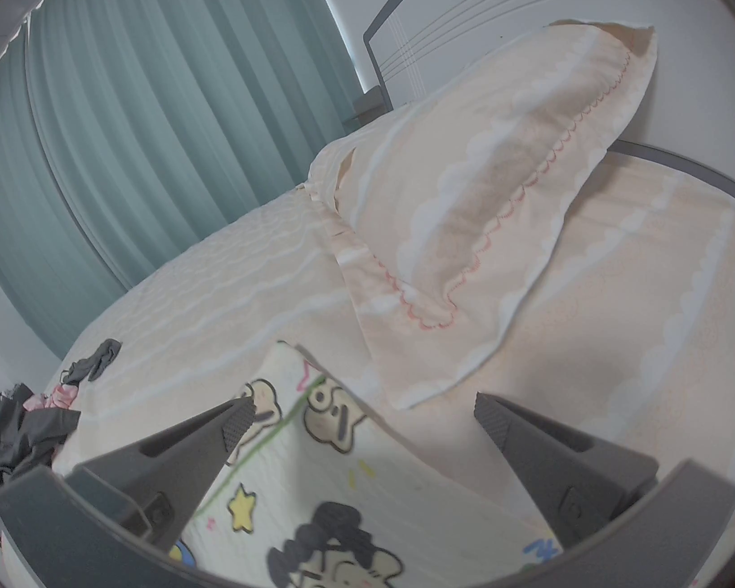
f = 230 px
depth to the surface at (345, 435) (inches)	3.7
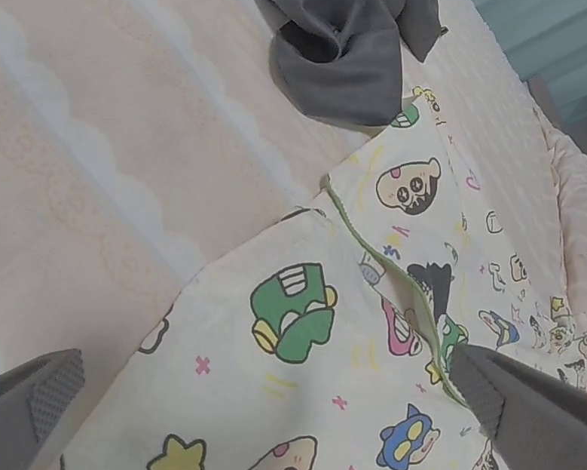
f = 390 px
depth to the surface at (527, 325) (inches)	14.6
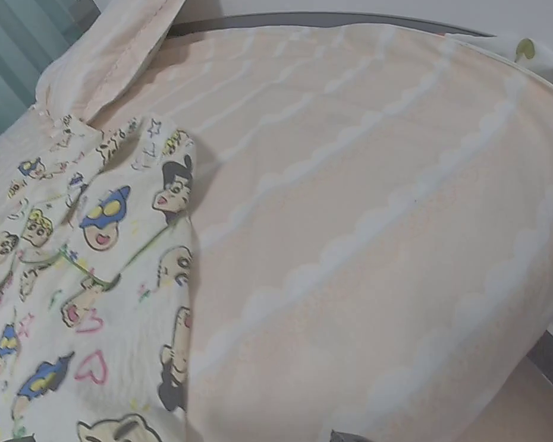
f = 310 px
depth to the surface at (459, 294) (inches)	6.2
